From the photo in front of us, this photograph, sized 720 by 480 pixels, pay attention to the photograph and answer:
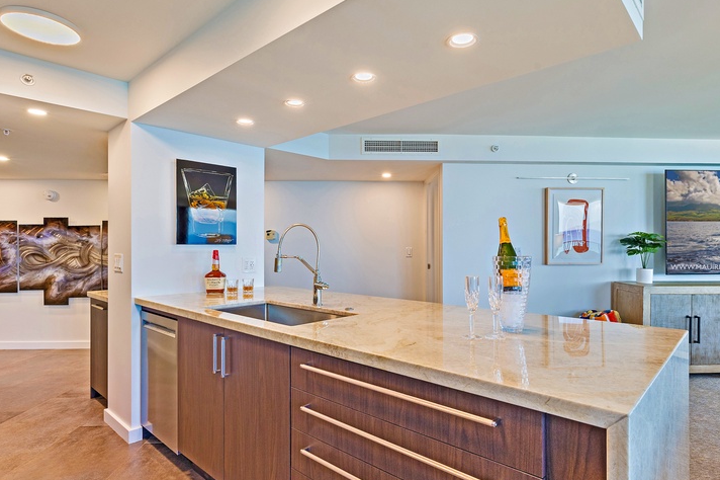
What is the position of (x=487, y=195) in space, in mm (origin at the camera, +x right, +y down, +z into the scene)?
(1349, -460, 4456)

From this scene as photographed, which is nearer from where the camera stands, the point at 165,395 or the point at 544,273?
the point at 165,395

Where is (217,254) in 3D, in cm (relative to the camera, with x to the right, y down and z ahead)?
(-98, 10, 308)

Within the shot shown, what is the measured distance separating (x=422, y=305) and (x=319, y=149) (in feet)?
8.07

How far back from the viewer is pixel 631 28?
1455 mm

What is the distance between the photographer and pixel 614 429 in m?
0.78

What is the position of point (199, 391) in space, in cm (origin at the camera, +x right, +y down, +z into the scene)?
(-77, 74, 215)

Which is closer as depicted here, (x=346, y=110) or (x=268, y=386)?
(x=268, y=386)

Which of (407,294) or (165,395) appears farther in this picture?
(407,294)

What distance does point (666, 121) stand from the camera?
3700 mm

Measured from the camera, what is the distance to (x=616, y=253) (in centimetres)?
440

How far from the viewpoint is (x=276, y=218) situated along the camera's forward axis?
18.3 ft

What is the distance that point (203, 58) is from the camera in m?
2.08

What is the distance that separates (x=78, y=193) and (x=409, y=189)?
13.1 ft

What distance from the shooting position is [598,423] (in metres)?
0.80

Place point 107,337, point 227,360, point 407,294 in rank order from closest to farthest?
point 227,360, point 107,337, point 407,294

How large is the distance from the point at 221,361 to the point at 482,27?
1.72 m

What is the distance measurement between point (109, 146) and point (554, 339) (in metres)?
3.00

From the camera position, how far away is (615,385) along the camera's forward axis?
0.92 meters

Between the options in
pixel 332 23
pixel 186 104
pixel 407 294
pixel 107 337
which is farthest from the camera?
pixel 407 294

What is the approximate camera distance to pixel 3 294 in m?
5.31

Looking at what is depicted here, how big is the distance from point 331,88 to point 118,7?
94 cm

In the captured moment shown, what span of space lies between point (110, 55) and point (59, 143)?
1.46 metres
